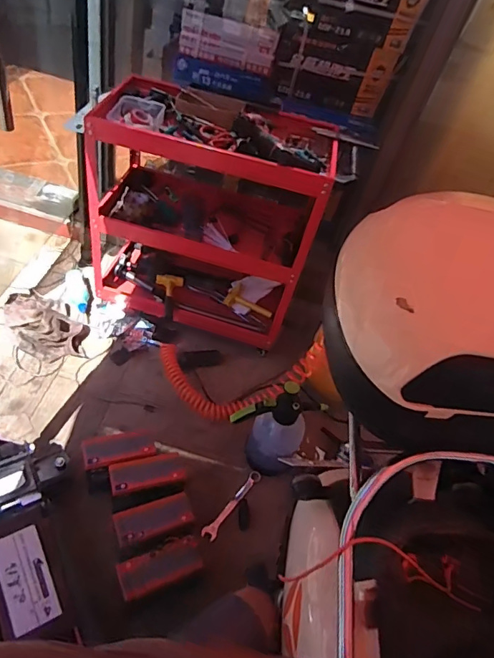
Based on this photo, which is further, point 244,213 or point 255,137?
point 244,213

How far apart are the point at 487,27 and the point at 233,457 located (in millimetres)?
1358

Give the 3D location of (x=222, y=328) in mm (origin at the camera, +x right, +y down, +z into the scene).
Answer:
(-89, -2, 1593)

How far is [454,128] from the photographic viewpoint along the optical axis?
58.44 inches

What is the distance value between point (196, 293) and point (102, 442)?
64.6cm

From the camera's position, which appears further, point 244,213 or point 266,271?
point 244,213

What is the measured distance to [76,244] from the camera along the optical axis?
176.8cm

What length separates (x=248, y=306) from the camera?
1612 mm

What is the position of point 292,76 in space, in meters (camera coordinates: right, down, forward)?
(0.138, -0.786, 1.458)

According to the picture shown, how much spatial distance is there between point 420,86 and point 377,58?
0.160 meters

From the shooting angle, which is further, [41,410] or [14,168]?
[14,168]

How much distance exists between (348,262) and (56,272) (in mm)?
1344

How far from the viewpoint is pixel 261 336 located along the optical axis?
5.194 ft

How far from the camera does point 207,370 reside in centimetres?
148.8

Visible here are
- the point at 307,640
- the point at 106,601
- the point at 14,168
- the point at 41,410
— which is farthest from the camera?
the point at 14,168

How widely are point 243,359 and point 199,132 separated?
70.4 cm

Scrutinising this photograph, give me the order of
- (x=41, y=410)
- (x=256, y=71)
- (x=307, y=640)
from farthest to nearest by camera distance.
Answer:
(x=256, y=71)
(x=41, y=410)
(x=307, y=640)

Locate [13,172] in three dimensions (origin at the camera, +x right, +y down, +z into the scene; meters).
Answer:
(-0.970, -0.650, 1.846)

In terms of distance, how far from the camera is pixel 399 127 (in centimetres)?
142.0

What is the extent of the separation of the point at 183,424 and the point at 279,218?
767mm

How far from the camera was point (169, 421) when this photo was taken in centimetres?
138.2

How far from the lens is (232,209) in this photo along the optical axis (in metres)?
1.565

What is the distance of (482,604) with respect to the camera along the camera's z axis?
1.906ft
